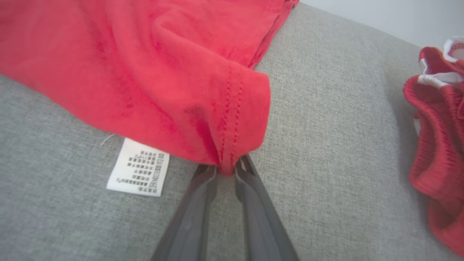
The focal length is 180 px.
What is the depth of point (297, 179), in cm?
10.7
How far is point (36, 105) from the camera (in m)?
0.095
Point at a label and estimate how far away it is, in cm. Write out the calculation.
Position in the image: (138, 168)
Endpoints: (115, 163), (166, 176)
Span in the image = sqrt((166 - 115)^2 + (176 - 163)^2) = 53 px
True span ≈ 2.7 cm
Depth = focal length * true span / span in the image = 180 * 2.7 / 53 = 9.2 cm
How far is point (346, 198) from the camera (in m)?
0.108
